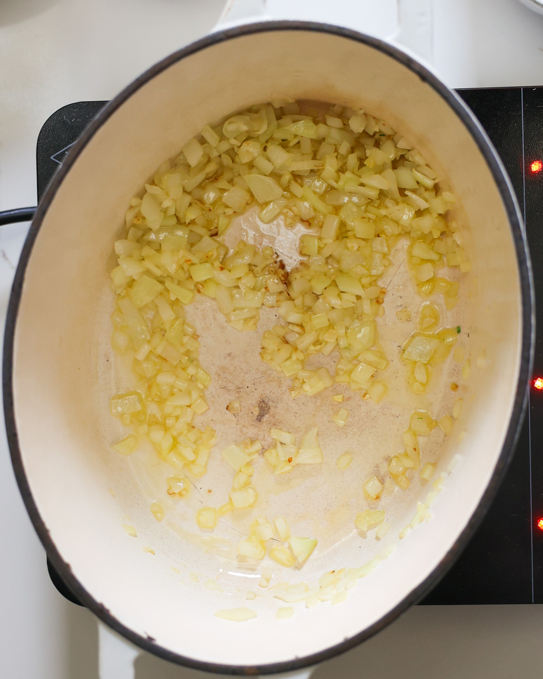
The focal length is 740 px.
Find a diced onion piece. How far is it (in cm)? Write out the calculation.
Location: (236, 614)
Edges: (215, 614), (256, 614)
Size in the image = 256 - 215 = 41 px
Physical size: about 1.8 cm
Distance from the camera = focal length * physical size / size in the image = 740 * 1.8 / 41 = 32.5 cm
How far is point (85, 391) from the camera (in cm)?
34.0
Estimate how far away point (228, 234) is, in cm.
35.8
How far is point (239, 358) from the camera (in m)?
0.358
